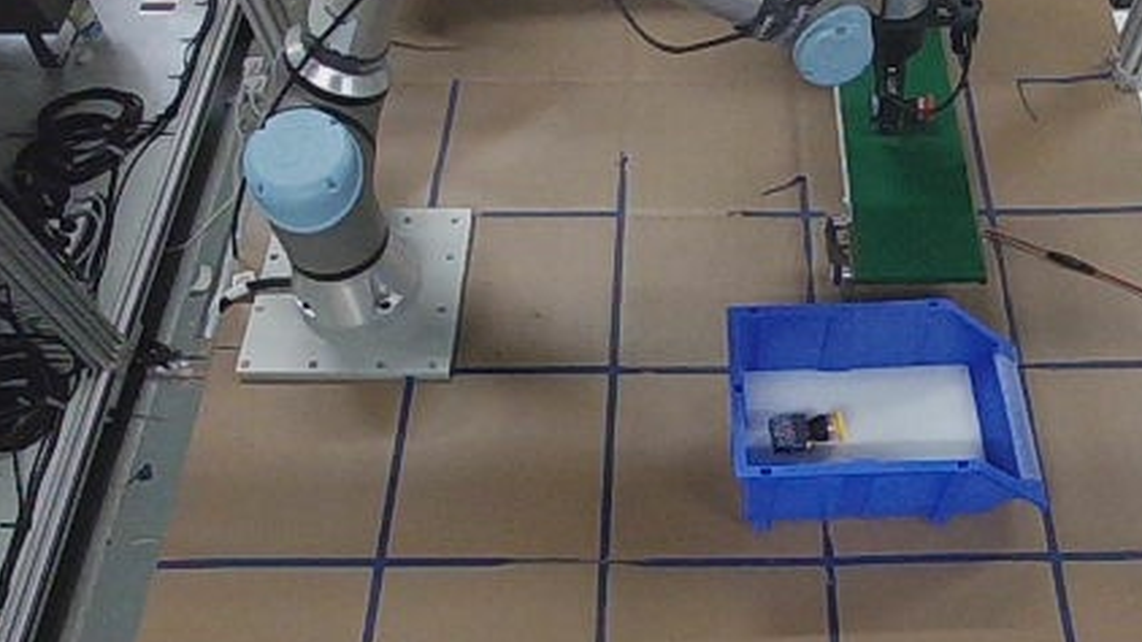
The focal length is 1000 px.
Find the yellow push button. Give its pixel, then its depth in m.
(788, 432), 1.073 m
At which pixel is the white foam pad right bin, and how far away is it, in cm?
(894, 415), 111.2 cm
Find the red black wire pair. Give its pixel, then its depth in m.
(1048, 253), 1.257 m
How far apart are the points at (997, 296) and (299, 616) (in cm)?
87.6
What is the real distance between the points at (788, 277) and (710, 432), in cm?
24.1
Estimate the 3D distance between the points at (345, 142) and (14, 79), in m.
1.87
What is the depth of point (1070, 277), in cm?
123.8
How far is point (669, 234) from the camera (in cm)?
128.1
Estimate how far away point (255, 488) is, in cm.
110.5
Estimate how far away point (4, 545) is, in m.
1.78
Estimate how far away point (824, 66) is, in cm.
94.5
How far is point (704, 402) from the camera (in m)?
1.15
